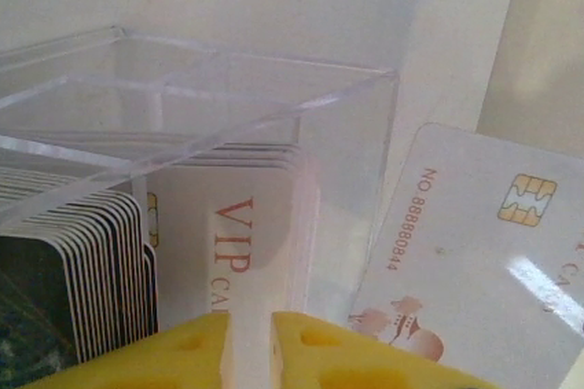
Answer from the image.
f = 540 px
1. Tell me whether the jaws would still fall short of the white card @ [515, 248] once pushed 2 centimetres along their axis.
yes
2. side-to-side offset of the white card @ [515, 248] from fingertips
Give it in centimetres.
6.6 centimetres to the right
